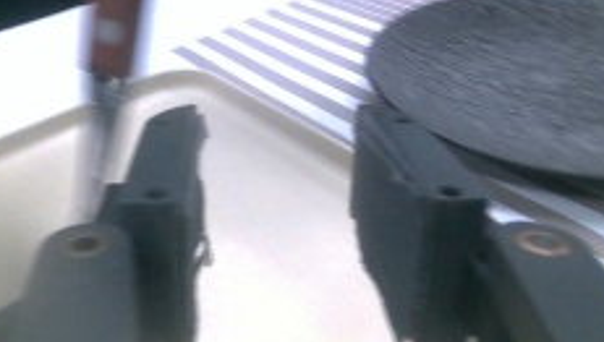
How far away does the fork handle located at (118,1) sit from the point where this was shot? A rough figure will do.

13 centimeters

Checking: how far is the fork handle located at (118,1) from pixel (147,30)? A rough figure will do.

34 centimeters

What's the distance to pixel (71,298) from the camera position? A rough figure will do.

6 centimeters

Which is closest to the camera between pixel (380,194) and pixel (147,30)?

Pixel (380,194)

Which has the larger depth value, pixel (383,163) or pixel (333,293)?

Pixel (333,293)

